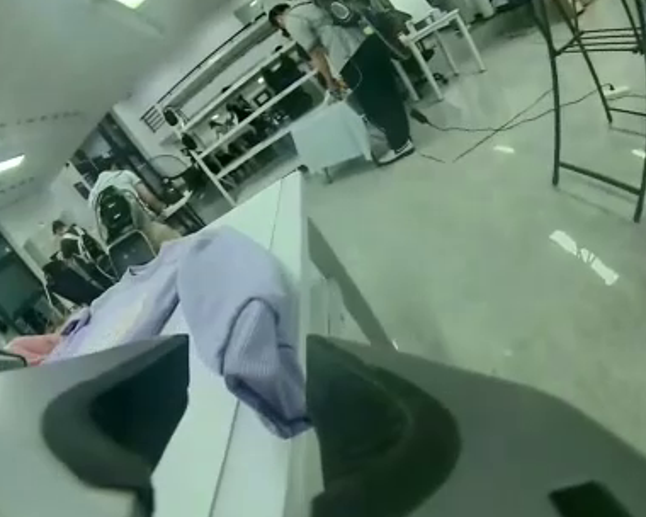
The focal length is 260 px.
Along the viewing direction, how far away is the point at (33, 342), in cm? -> 119.3cm
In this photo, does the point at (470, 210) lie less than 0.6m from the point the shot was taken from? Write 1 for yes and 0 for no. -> 0
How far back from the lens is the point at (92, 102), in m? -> 2.329m
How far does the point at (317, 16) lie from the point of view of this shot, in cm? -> 139.6cm
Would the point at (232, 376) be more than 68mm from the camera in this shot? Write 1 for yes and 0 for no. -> 1
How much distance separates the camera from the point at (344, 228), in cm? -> 182.7cm
